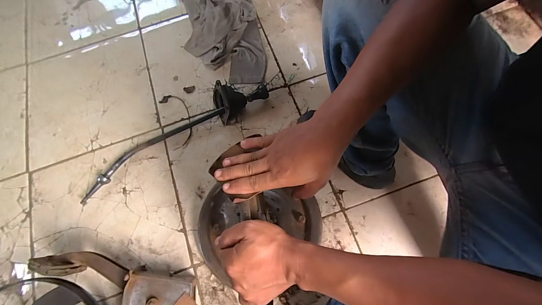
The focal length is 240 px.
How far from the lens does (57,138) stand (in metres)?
0.703

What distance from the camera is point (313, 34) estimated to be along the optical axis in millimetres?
785

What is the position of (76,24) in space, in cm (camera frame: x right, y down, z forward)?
(-65.7, -43.2, 81.3)

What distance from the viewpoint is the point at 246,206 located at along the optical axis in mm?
319

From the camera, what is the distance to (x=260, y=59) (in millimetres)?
768

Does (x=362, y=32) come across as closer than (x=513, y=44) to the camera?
Yes

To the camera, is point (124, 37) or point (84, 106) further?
point (124, 37)

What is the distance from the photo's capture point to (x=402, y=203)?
61.3cm

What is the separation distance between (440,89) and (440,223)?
1.367 ft

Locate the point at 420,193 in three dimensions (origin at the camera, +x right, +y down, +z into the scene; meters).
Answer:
(0.382, 0.106, 0.615)

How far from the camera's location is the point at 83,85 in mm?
745

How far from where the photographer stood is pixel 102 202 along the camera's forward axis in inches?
25.50

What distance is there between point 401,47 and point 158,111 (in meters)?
0.672

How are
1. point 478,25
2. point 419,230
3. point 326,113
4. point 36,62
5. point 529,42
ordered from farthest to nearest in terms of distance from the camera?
1. point 36,62
2. point 529,42
3. point 419,230
4. point 478,25
5. point 326,113

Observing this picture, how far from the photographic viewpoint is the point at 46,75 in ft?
2.518

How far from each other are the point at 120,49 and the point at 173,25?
18.6cm

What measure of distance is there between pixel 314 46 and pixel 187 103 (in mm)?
437

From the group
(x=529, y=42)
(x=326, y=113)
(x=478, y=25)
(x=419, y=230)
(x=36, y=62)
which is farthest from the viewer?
(x=36, y=62)

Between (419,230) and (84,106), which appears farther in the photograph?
(84,106)

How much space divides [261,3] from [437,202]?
81.1cm

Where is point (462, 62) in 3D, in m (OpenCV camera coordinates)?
(0.246, -0.115, 0.310)

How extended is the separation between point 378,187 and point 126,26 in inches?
37.08

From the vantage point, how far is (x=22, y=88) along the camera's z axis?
2.460 ft
